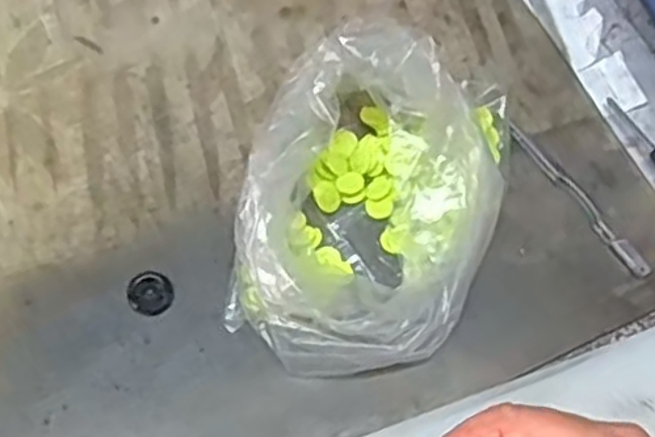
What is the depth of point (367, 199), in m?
0.320
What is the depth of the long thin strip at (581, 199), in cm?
38.1
